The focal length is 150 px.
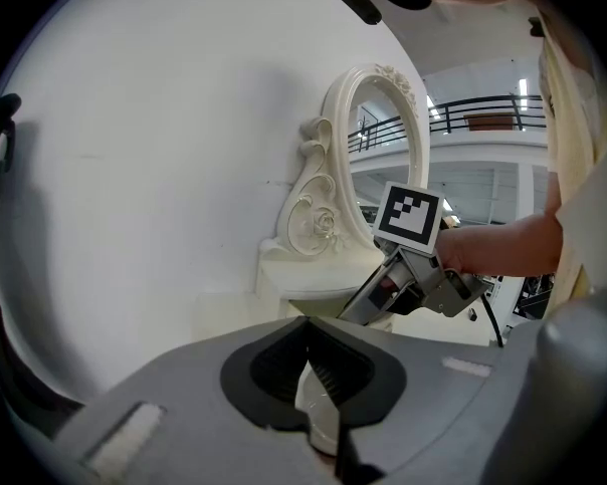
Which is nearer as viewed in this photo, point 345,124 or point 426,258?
point 426,258

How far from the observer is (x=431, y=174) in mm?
2490

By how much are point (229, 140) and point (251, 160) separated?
0.197ft

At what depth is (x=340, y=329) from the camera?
8.4 cm

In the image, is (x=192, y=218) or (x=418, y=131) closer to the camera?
(x=192, y=218)

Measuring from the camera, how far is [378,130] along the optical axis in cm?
319.9

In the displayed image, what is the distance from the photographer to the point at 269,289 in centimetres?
24.2

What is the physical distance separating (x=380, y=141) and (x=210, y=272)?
4.483 metres

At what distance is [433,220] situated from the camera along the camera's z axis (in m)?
0.119

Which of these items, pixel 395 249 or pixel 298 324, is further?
pixel 395 249

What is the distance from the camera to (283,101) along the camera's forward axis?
272mm

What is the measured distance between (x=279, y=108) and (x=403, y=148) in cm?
333.2

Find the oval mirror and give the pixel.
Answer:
(383, 150)

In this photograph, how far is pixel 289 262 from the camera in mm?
320

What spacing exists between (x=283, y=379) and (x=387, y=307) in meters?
0.129

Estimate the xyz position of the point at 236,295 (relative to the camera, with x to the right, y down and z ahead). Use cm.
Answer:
(-15.0, 11.9, 31.5)

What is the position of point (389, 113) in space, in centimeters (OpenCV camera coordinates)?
(206.6, -312.0, 272.4)

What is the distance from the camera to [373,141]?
3367 mm
